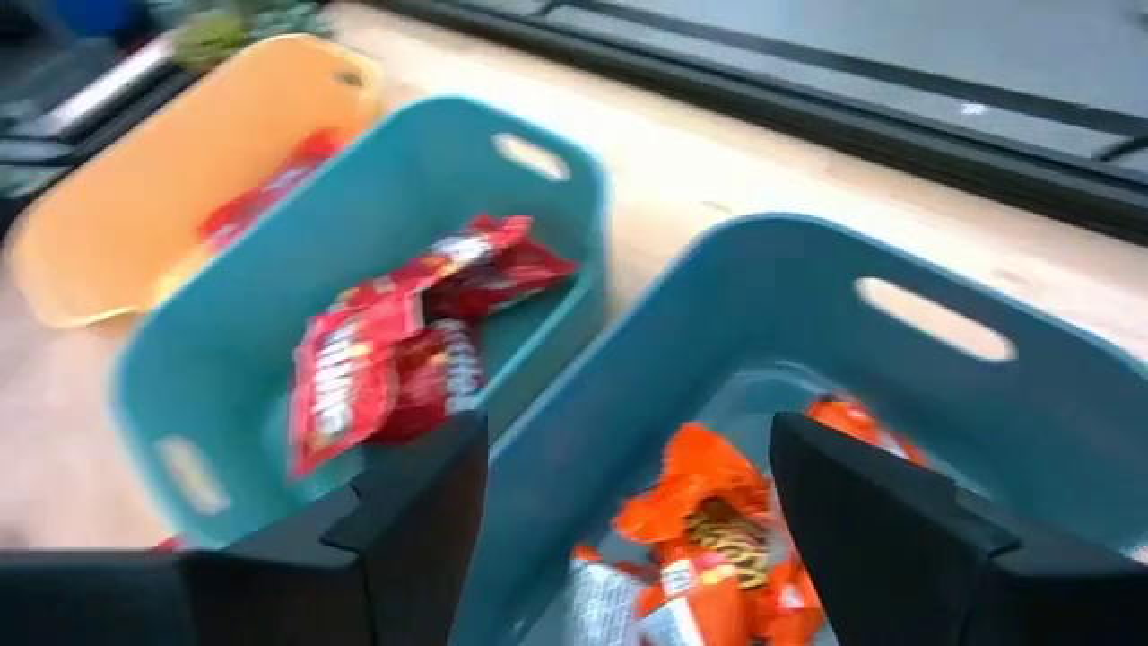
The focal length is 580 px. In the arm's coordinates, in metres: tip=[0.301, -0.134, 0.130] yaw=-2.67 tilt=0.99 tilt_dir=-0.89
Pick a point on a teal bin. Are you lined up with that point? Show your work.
Teal bin: at (1005, 413)
Where the gripper would land, going straight down: (699, 549)
Offset right in the picture ≈ 0.098 m
Offset up in the picture ≈ 0.031 m
Picture right, in the arm's axes = (cos(yaw), sin(yaw)) = (cos(-2.67), sin(-2.67)) = (-0.891, -0.454)
Picture up, in the arm's axes = (-sin(yaw), cos(yaw)) = (0.454, -0.891)
Move = offset right · picture right + offset up · picture up = 0.098 · (-0.891, -0.454) + 0.031 · (0.454, -0.891) = (-0.073, -0.072) m
Goal = tip + move = (0.301, -0.134) + (-0.073, -0.072) = (0.228, -0.206) m
Length of the move = √((-0.073)² + (-0.072)²) = 0.103 m
Lined up (within 0.02 m)? 0.103 ≥ 0.02, so no
